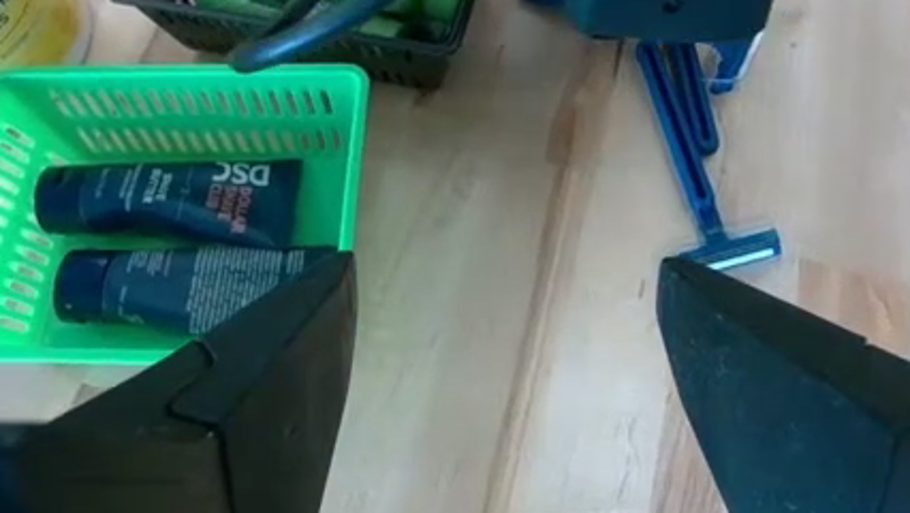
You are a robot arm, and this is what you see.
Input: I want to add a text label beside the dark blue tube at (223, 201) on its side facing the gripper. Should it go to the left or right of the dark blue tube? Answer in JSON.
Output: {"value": "right"}
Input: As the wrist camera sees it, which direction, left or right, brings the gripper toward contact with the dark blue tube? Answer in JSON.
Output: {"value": "left"}
